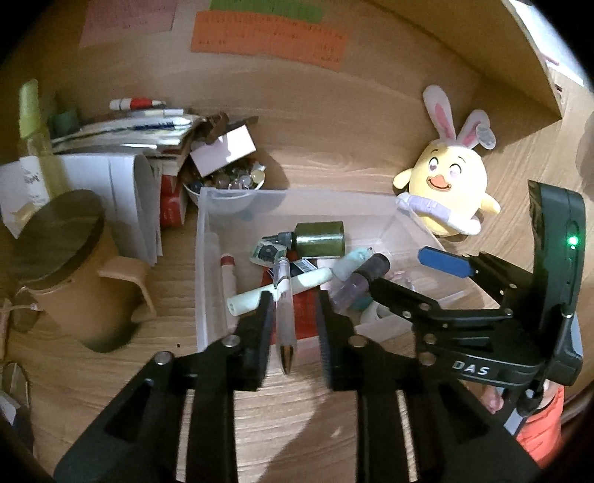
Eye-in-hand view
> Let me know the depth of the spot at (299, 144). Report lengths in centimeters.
Approx. 33.4cm.
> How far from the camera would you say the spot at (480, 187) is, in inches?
Approx. 11.5in.
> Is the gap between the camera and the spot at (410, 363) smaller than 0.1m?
Yes.
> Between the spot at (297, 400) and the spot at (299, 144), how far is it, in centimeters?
Approx. 33.4cm.
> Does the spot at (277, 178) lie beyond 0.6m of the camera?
No.
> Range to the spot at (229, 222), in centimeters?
Approx. 23.8cm.
